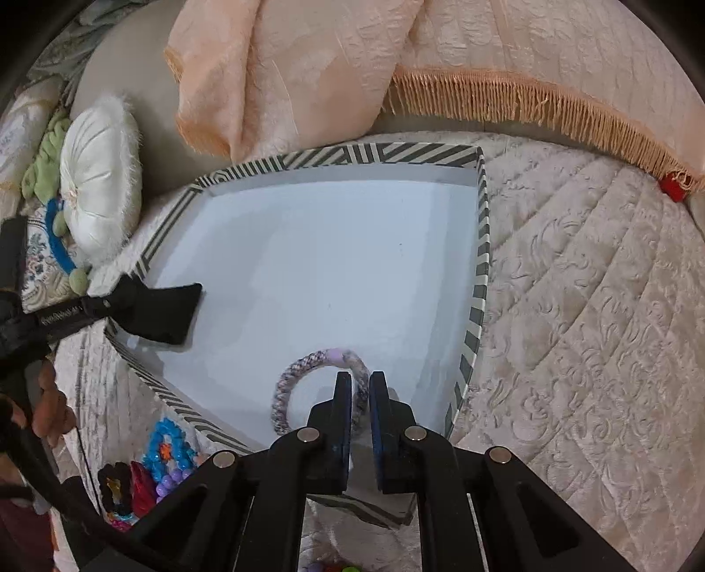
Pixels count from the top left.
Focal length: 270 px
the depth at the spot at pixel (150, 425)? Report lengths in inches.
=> 6.8 inches
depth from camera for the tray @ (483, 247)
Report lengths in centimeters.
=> 12.2 centimeters
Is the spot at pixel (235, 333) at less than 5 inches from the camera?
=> no
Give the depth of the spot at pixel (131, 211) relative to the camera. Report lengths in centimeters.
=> 34.7 centimeters
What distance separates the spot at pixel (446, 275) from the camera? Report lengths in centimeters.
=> 15.5 centimeters
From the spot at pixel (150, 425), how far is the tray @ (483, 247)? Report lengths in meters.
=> 0.278 meters
